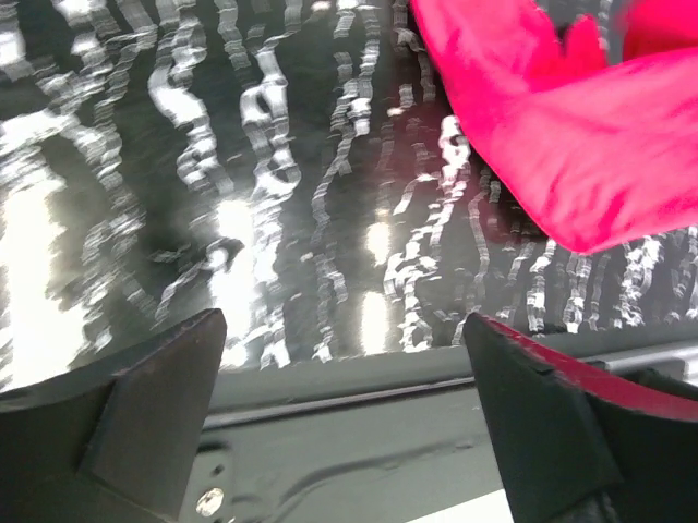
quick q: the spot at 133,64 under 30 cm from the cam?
Yes.

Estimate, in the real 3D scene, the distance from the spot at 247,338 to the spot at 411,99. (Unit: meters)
That's roughly 0.22 m.

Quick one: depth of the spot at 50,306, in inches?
Roughly 10 in.

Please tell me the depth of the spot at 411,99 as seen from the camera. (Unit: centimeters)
About 33 cm.

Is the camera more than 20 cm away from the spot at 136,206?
Yes.

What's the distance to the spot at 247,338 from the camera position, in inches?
12 in from the camera.

